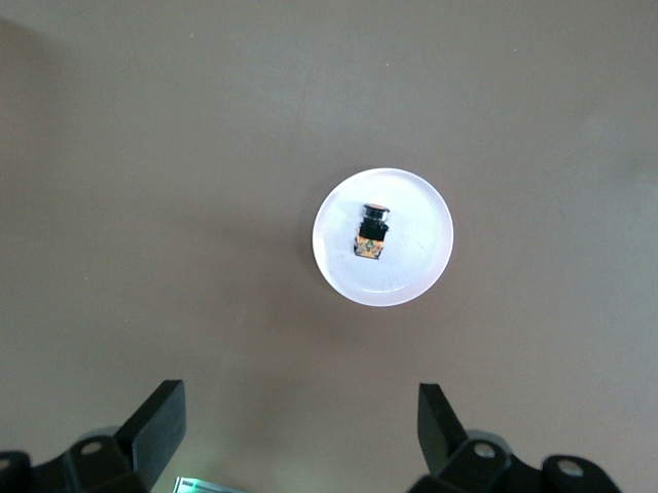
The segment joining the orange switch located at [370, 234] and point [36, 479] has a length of 43.4 cm.
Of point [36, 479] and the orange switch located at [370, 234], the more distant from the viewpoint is the orange switch located at [370, 234].
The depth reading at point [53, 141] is 50.6 cm.
